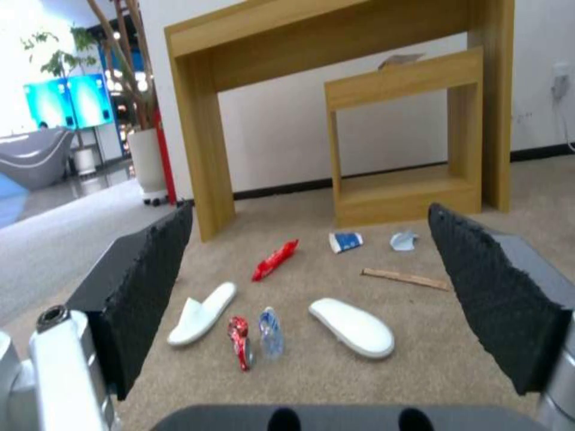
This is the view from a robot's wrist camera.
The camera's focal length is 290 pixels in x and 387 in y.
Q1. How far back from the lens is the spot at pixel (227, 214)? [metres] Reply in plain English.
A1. That's 1.7 m.

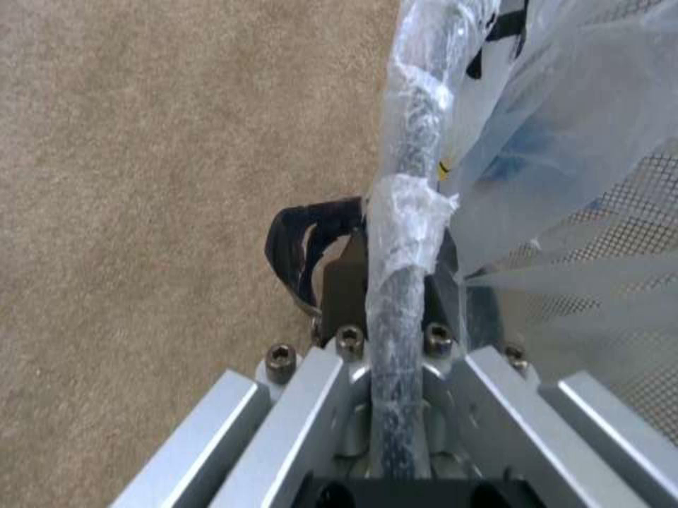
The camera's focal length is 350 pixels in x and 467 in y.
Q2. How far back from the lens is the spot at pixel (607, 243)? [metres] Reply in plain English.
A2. That's 0.2 m.

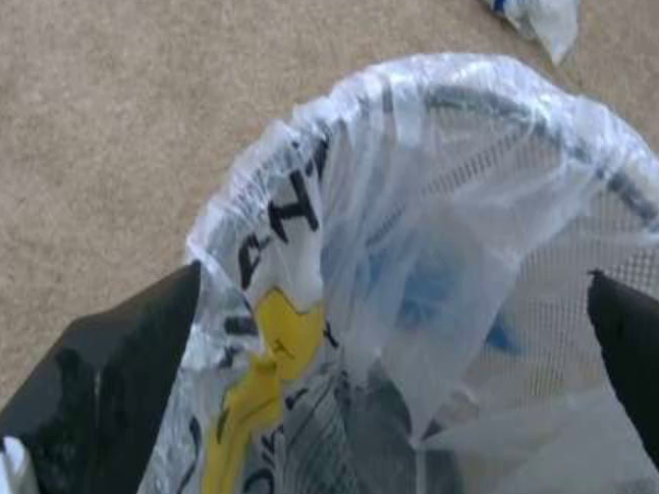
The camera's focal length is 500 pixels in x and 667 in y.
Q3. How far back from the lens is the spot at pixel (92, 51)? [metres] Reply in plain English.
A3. That's 0.5 m.

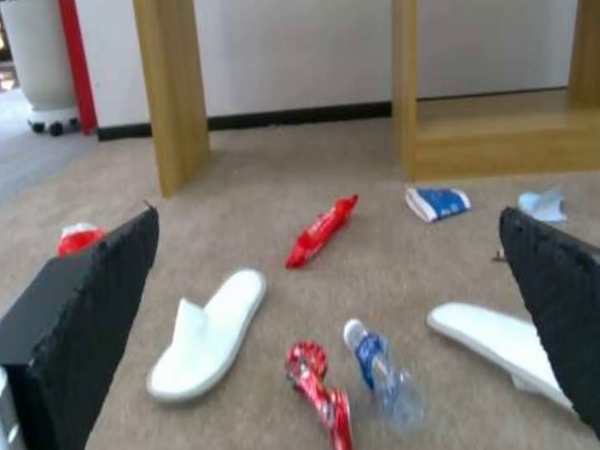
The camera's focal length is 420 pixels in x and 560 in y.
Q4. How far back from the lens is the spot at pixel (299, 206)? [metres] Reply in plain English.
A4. That's 1.0 m.

